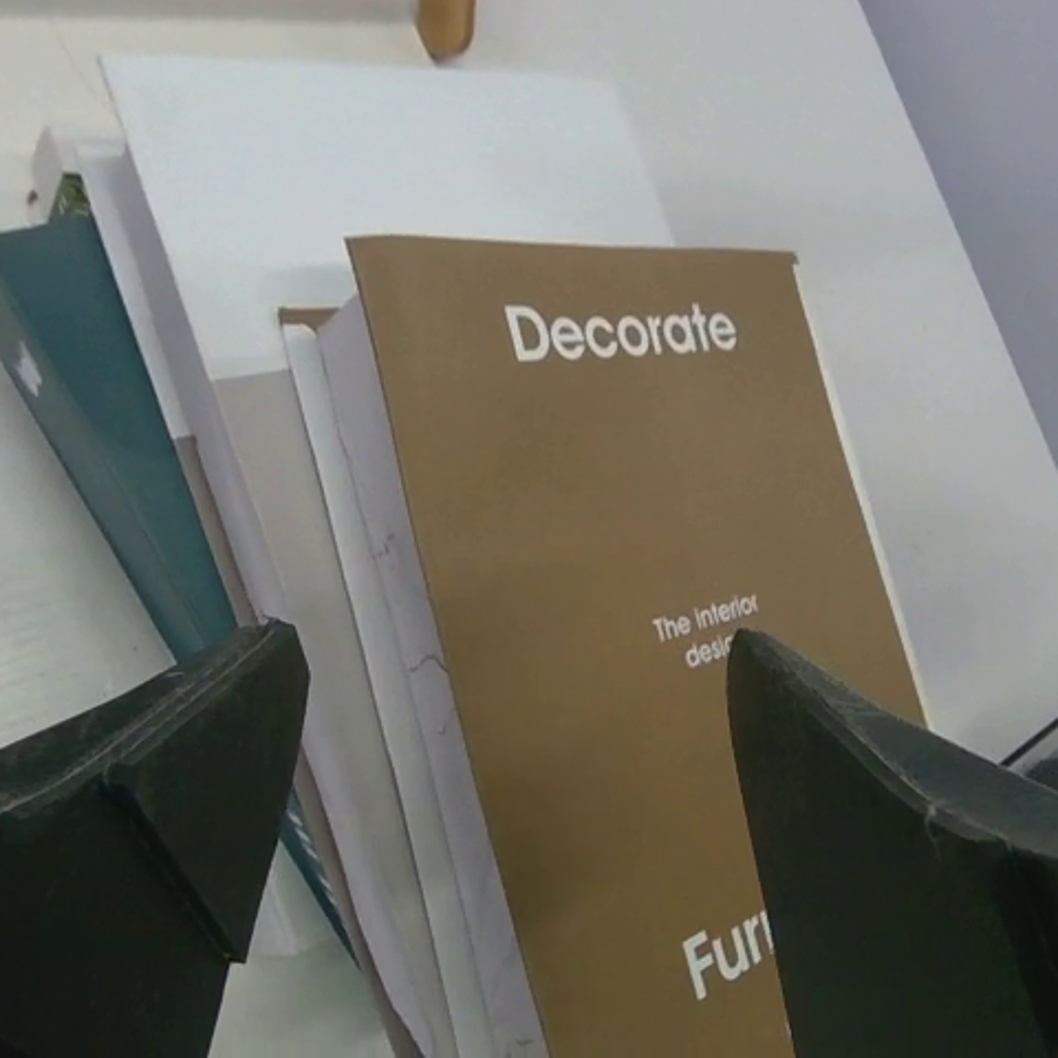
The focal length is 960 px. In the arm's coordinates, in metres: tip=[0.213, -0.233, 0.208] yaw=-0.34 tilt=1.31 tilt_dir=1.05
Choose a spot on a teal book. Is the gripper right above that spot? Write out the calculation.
Teal book: pixel (45, 292)
Spot straight below the gripper: (192, 776)
Offset right in the image ≈ -0.072 m
Offset up in the image ≈ 0.111 m
Image right, in the arm's axes = (cos(yaw), sin(yaw)) = (cos(-0.34), sin(-0.34)) = (0.943, -0.333)
Image up, in the arm's axes = (-sin(yaw), cos(yaw)) = (0.333, 0.943)
Move = offset right * image right + offset up * image up = -0.072 * (0.943, -0.333) + 0.111 * (0.333, 0.943) = (-0.031, 0.129) m
New position = tip + move = (0.213, -0.233) + (-0.031, 0.129) = (0.182, -0.104) m
Length of the move = sqrt((-0.031)^2 + 0.129^2) = 0.133 m
Lined up (within 0.02 m)? 0.133 >= 0.02, so no
